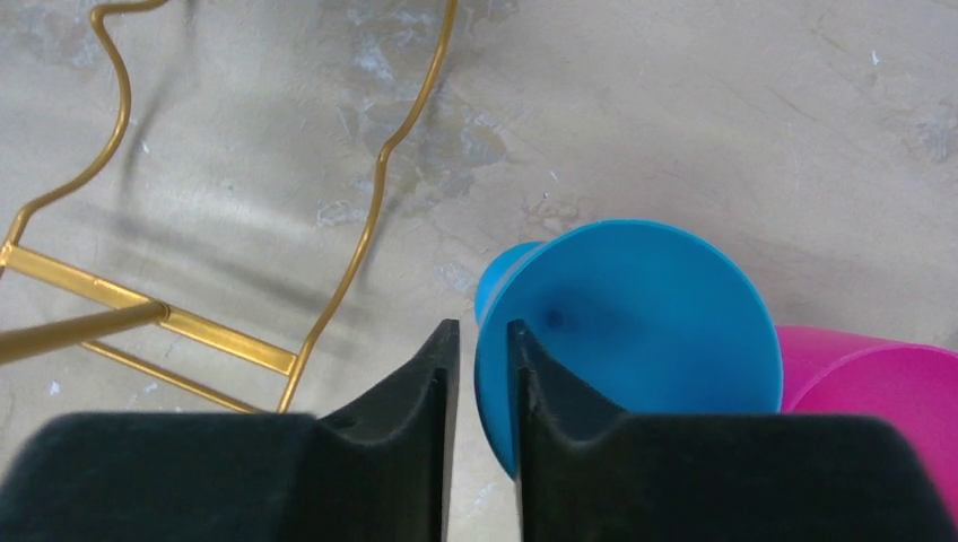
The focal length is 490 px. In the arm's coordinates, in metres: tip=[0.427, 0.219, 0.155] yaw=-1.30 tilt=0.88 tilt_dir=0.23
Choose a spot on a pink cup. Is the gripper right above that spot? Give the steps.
Pink cup: at (826, 364)
Going straight down, the gripper lands at: (473, 300)
Error right in the image: about 0.094 m
Error up in the image: about -0.008 m
Image right, in the arm's axes = (cos(yaw), sin(yaw)) = (cos(-1.30), sin(-1.30)) = (0.267, -0.964)
Image up, in the arm's axes = (-sin(yaw), cos(yaw)) = (0.964, 0.267)
Move = error right * image right + error up * image up = 0.094 * (0.267, -0.964) + (-0.008) * (0.964, 0.267) = (0.017, -0.093) m
Target = tip + move = (0.427, 0.219) + (0.017, -0.093) = (0.444, 0.126) m
Length of the move = sqrt(0.017^2 + (-0.093)^2) = 0.095 m
Lined up (within 0.02 m)? 0.095 >= 0.02, so no
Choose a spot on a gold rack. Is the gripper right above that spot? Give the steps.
Gold rack: at (135, 311)
Going straight down, the gripper lands at: (473, 300)
Error right in the image: about -0.153 m
Error up in the image: about -0.001 m
Image right, in the arm's axes = (cos(yaw), sin(yaw)) = (cos(-1.30), sin(-1.30)) = (0.267, -0.964)
Image up, in the arm's axes = (-sin(yaw), cos(yaw)) = (0.964, 0.267)
Move = error right * image right + error up * image up = -0.153 * (0.267, -0.964) + (-0.001) * (0.964, 0.267) = (-0.042, 0.147) m
Target = tip + move = (0.427, 0.219) + (-0.042, 0.147) = (0.385, 0.366) m
Length of the move = sqrt((-0.042)^2 + 0.147^2) = 0.153 m
Lined up (within 0.02 m)? 0.153 >= 0.02, so no
